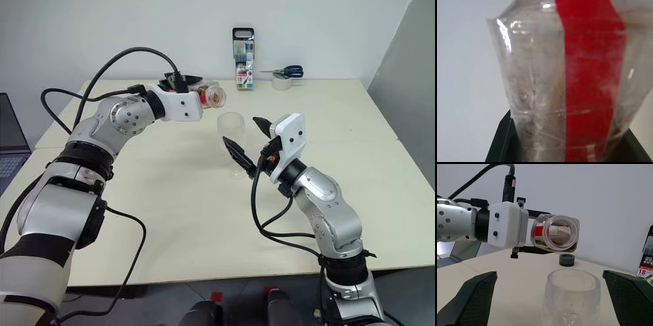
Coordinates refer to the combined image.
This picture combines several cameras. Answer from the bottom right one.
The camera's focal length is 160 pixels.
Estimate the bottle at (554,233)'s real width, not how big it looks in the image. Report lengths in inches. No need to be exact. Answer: 2 inches
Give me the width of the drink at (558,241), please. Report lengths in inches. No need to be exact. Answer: 2 inches
